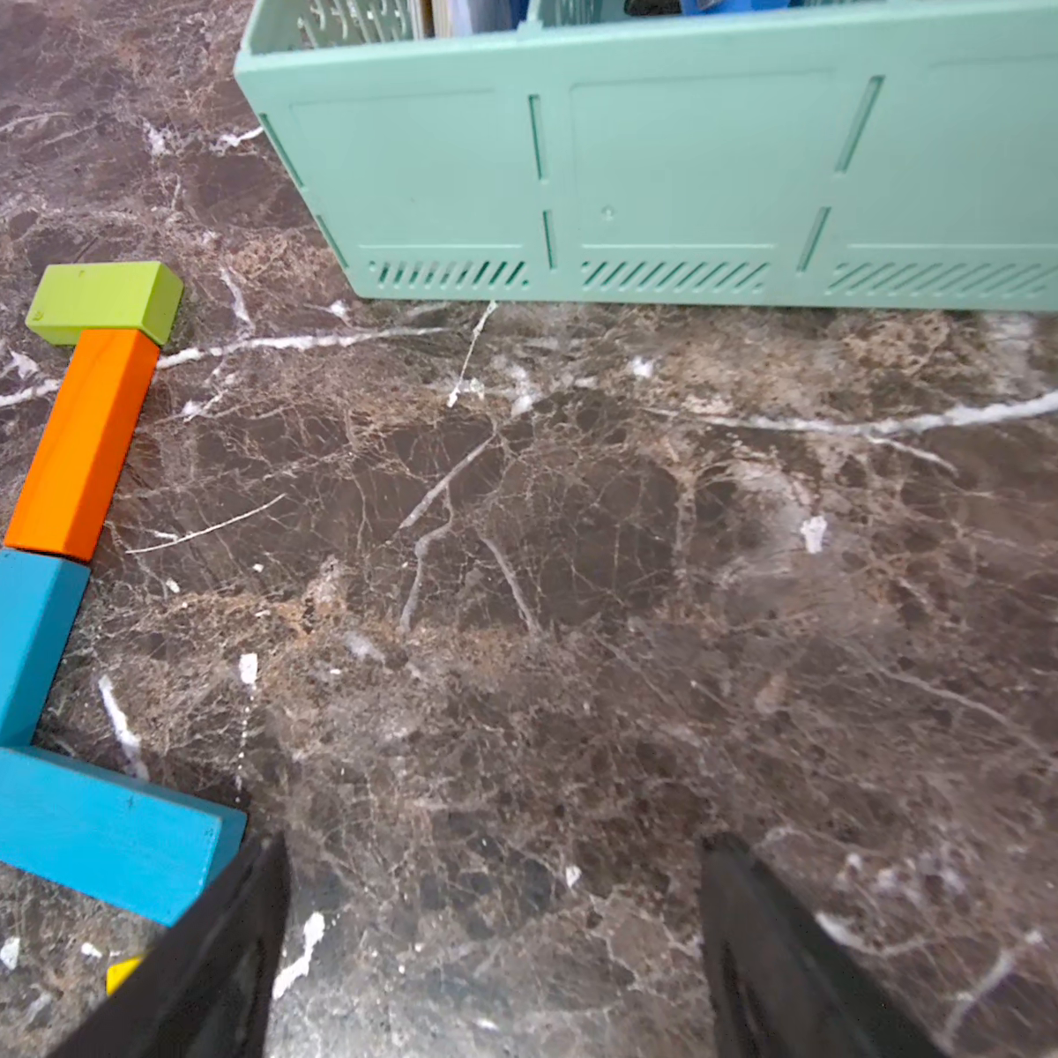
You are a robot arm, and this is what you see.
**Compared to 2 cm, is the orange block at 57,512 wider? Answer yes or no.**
Yes.

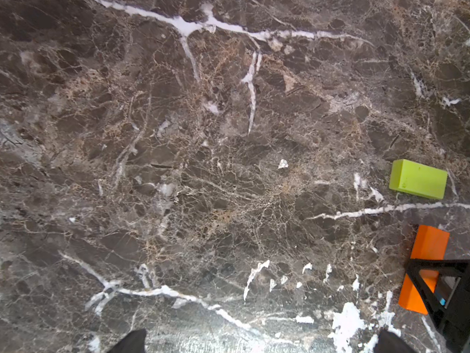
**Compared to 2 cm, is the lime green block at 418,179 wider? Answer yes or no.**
Yes.

